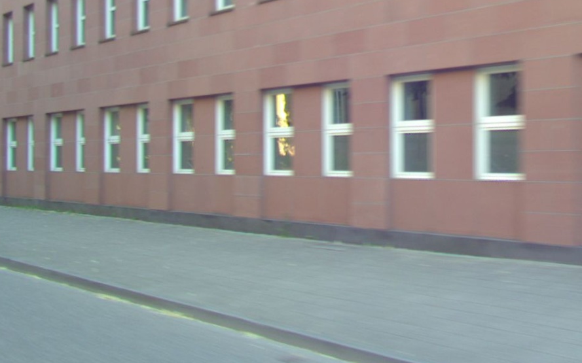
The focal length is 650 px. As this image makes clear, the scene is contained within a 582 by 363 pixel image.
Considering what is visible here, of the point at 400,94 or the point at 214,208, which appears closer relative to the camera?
the point at 400,94

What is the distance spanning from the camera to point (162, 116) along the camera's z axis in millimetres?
14155

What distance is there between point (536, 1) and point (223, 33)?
6521mm

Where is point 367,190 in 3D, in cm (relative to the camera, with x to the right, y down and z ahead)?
(116, 14, 986)

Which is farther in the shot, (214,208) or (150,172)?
(150,172)

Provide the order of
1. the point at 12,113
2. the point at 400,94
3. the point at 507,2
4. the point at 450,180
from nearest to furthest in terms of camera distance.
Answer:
the point at 507,2
the point at 450,180
the point at 400,94
the point at 12,113

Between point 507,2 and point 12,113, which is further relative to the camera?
point 12,113

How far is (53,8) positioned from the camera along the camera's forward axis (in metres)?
18.6

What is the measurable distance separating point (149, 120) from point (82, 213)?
120 inches

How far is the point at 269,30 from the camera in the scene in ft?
37.6

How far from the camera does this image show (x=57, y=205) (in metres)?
17.9

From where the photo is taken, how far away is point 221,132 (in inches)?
511

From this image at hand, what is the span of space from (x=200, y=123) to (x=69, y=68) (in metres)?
5.69

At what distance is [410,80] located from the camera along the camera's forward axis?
9.41m

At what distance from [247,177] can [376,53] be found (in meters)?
3.61

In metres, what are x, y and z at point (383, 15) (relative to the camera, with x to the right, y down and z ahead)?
(1.38, -2.40, 9.51)

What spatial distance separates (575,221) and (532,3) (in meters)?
2.65

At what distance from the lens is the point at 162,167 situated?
46.7 feet

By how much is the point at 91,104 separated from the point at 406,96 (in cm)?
932

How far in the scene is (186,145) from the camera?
14.3 meters

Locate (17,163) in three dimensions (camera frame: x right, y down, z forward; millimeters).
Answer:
(-7702, -524, 20197)

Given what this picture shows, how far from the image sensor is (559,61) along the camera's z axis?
7418mm

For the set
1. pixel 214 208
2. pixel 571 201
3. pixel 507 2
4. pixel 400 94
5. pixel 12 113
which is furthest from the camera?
pixel 12 113
